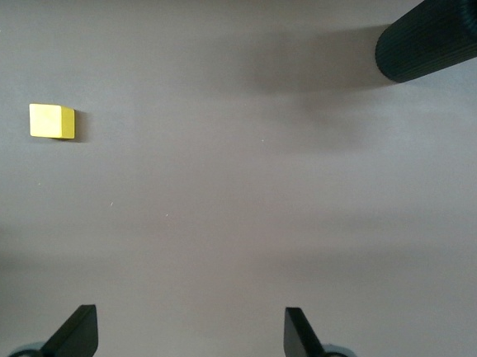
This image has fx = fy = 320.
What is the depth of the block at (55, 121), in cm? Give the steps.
Real size ≈ 6.7 cm
Edge pixels: (30, 121), (75, 121)
Size in pixels = 75 − 30 = 45 px
Depth = focal length × real size ÷ size in pixels = 320 × 6.7 ÷ 45 = 47.6 cm
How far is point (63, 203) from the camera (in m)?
0.555
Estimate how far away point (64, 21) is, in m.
0.510
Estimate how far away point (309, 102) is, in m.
0.523
